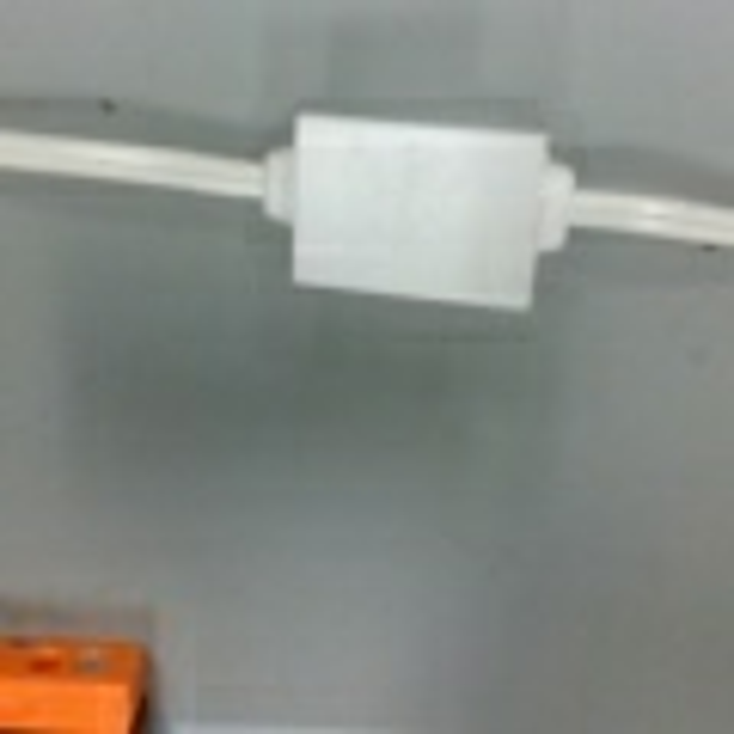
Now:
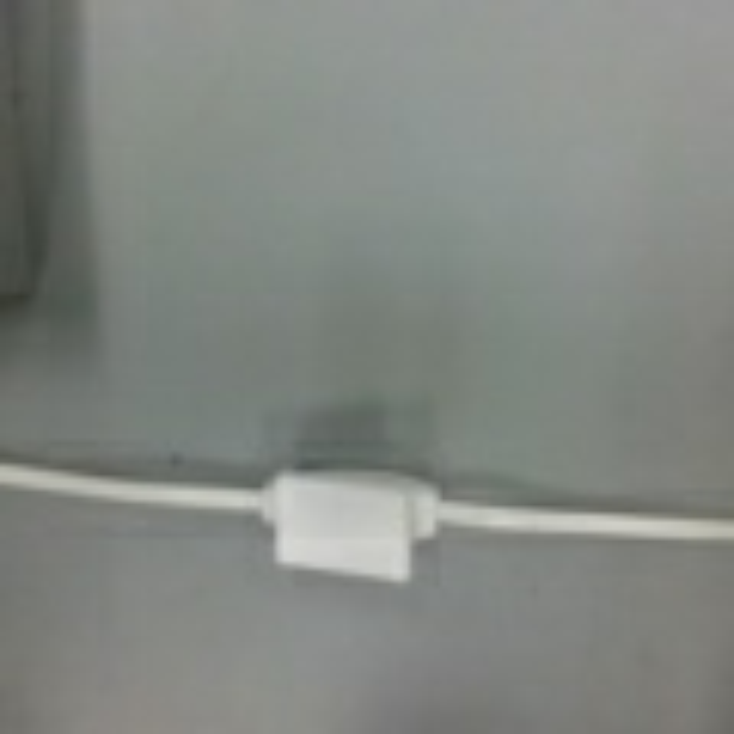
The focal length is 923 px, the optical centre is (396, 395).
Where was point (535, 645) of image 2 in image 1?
[686, 452]
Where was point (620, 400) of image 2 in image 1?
out of view
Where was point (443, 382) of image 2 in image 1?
out of view
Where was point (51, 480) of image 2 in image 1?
out of view
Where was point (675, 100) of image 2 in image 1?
out of view
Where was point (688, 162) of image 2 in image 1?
out of view
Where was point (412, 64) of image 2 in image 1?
out of view
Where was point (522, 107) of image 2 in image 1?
out of view
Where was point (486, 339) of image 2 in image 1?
out of view
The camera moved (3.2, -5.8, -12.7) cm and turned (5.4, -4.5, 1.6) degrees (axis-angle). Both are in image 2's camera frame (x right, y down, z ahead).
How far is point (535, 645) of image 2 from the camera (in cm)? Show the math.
Same point in image 1: (686, 452)
Lens distortion: small
With the camera's turn undone = (686, 452) rotated by (-5.4, 4.5, -1.6) degrees = (774, 534)
Parallax in x = 774 - 535 = 239 px
Pixels from centre = 774 - 396 = 378 px
Depth = (focal length · move right - pixels from centre · move ahead) / parallax = (923 · 3.2 - 378 · (-12.7)) / 239 = (2953.6 - (-4800.6)) / 239 = 7754.2 / 239 = 32.4 cm
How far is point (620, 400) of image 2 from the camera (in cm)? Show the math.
Same point in image 1: out of view, so can't triangulate
Estimated depth ≈ 30.4 cm
